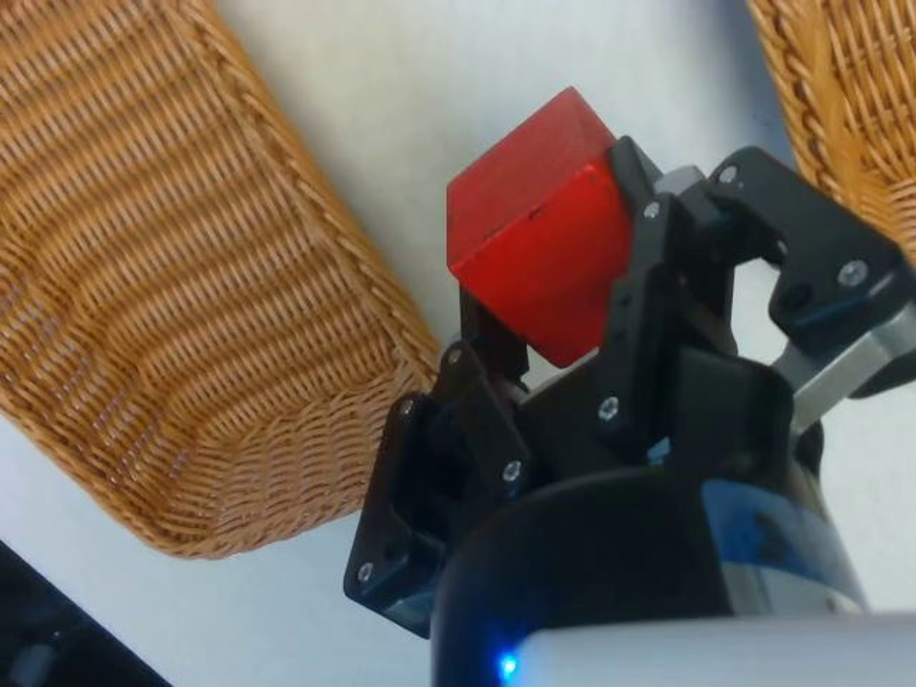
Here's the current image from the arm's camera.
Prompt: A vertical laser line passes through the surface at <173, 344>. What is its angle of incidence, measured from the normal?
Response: 3 degrees

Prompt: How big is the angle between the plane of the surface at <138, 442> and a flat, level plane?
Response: 69 degrees

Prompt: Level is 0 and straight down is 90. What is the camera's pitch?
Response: 54 degrees

